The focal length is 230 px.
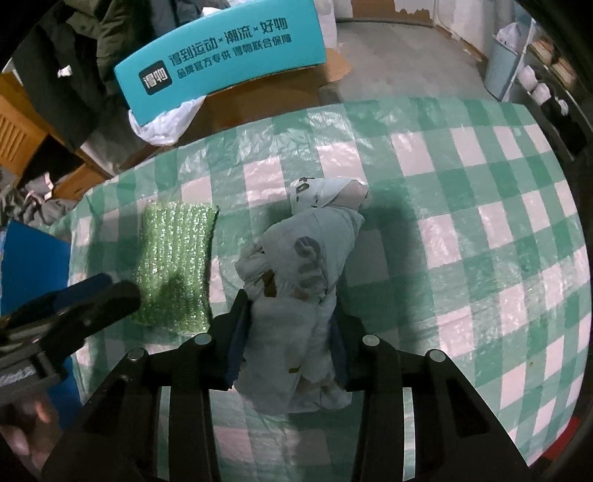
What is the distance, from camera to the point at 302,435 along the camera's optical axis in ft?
0.40

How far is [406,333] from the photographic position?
0.424 ft

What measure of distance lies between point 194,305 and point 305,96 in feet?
1.36

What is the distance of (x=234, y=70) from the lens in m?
0.28

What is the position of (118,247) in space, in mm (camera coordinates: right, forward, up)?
(-171, 187, -8)

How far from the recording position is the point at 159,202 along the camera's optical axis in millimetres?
174

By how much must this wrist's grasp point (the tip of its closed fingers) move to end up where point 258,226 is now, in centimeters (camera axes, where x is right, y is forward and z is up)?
(-2.2, 3.7, 4.6)

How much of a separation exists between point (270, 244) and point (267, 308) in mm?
28

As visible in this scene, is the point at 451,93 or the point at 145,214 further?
the point at 451,93

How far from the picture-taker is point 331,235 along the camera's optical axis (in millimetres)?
100

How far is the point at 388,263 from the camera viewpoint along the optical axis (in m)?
0.14

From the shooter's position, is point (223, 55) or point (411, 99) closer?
point (411, 99)

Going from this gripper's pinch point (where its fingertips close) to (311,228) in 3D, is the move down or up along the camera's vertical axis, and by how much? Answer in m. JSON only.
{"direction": "up", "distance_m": 0.041}

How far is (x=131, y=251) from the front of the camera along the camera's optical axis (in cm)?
18.4

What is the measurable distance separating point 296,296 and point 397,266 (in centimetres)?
8.5

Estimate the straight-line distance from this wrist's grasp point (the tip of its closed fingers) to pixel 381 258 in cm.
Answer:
6.9

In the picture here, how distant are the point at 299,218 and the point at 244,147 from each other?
0.10 metres

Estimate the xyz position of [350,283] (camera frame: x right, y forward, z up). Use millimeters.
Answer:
(42, 147, -29)

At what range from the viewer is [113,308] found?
0.300 feet

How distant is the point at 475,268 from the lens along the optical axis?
12.5 centimetres

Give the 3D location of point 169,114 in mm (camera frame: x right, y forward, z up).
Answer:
(-203, 313, 215)

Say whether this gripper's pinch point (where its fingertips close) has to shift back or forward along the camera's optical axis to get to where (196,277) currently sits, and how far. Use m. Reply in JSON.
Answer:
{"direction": "forward", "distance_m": 0.026}

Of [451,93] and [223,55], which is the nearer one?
[223,55]

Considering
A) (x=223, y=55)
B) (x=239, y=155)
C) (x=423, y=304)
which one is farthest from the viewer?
(x=223, y=55)

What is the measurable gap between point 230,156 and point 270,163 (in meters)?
0.04

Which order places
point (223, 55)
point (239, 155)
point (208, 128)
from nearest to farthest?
point (239, 155) → point (223, 55) → point (208, 128)

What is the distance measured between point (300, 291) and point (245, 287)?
0.03 m
